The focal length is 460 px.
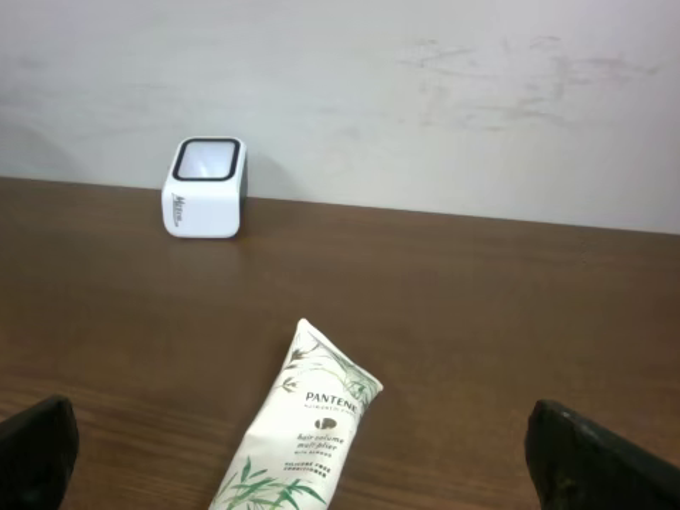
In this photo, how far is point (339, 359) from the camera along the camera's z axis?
31.1cm

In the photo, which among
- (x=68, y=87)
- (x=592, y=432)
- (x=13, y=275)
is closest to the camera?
(x=592, y=432)

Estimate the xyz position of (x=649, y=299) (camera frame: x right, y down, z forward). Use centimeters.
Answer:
(29.8, 4.3, 46.9)

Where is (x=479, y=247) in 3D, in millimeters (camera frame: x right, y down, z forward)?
(160, -9, 549)

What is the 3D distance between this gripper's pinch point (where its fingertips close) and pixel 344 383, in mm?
201

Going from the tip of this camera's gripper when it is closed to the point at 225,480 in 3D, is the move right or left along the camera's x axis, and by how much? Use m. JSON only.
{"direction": "left", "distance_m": 0.051}

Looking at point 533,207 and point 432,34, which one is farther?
point 533,207

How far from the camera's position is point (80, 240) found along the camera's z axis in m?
0.52

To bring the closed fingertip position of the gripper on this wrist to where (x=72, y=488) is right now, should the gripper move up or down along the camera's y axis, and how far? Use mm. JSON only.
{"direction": "down", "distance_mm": 102}

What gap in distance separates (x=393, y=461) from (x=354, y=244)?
11.44 inches

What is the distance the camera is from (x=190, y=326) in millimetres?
393

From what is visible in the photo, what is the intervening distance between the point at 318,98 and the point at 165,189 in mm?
222

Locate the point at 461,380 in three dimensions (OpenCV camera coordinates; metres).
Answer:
(0.090, 0.094, 0.355)

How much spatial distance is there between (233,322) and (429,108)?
1.166 ft

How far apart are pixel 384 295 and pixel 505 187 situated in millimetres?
259

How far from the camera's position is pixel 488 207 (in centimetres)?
62.1

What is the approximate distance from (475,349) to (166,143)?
0.49m

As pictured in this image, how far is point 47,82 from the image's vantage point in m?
0.61

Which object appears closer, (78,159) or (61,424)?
(61,424)

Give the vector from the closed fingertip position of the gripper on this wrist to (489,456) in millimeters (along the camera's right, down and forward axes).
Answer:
(102, 92, 202)

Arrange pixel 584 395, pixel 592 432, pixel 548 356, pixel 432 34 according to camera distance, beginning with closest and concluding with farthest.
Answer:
pixel 592 432 → pixel 584 395 → pixel 548 356 → pixel 432 34

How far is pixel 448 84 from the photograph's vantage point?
0.55m

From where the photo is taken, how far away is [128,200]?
2.075 feet

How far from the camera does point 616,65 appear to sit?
524mm

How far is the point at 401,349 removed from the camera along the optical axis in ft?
1.25

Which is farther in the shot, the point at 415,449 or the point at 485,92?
the point at 485,92
